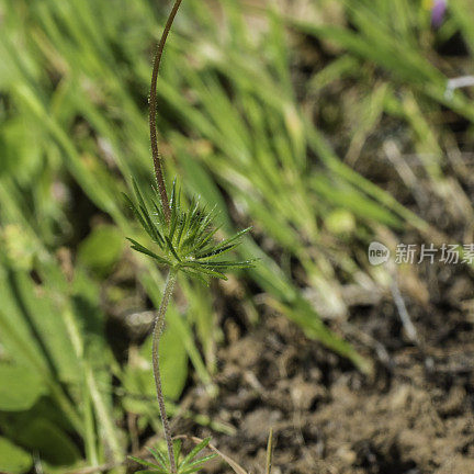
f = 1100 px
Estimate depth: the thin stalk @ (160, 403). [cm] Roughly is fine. Looks like 21 cm.
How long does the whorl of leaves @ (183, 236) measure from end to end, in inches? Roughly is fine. That's around 1 in.
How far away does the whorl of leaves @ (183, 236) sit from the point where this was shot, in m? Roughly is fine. Somewhere near 0.20 m.
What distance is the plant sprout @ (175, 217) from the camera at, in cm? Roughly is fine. That's 20 cm.
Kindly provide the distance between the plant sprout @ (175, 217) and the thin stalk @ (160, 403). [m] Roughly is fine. About 0.04 m apart.
